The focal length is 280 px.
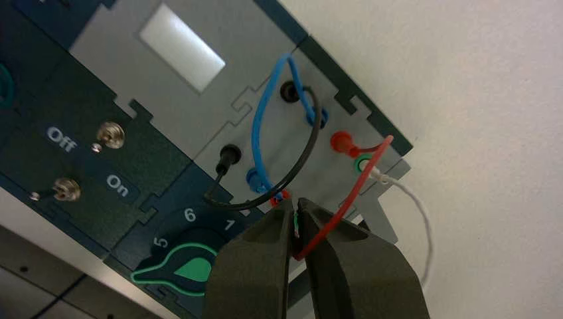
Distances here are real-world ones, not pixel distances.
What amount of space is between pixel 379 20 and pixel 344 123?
0.12 metres

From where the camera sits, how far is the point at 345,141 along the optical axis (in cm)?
17.4

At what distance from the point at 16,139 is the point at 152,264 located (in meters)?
0.12

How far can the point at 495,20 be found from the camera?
23.9cm

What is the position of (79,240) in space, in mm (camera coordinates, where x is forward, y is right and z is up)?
(205, -147, -59)

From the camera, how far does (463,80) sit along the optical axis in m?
0.25

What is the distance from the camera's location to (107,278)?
0.32 meters

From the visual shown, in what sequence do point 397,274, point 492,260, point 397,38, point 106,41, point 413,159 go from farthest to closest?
point 492,260 > point 413,159 > point 397,38 > point 106,41 > point 397,274

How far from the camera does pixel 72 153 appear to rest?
186 millimetres

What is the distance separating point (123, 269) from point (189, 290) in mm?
59

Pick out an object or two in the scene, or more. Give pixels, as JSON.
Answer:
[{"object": "thin red looped wire", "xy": [362, 183]}]

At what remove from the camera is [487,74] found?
0.25 meters

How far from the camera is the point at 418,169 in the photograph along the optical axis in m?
0.28

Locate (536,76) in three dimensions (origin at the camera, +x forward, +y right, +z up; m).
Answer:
(0.253, 0.232, 0.076)

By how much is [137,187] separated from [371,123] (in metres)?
0.16

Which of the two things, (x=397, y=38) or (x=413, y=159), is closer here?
(x=397, y=38)

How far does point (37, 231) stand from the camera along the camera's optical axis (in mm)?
299

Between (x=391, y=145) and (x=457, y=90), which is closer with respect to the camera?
(x=391, y=145)
